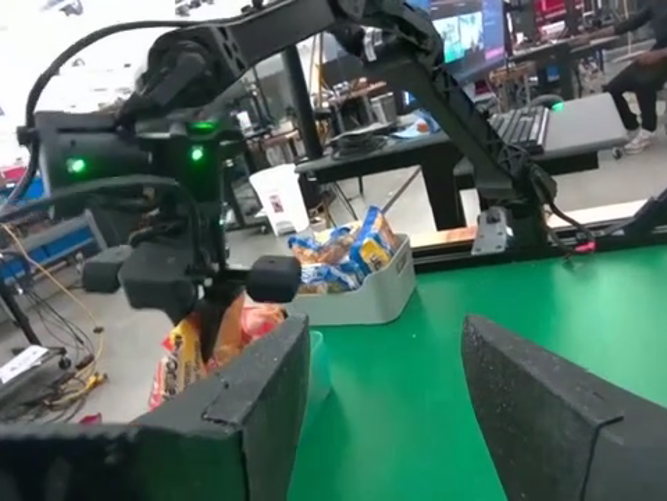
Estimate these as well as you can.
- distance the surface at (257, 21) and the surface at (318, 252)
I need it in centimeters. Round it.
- 33 cm
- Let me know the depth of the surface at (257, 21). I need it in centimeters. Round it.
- 39 cm
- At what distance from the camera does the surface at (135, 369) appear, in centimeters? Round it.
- 271 cm
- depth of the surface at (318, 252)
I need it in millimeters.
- 647 mm
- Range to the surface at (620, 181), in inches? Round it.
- 111 in
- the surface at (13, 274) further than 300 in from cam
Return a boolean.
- false
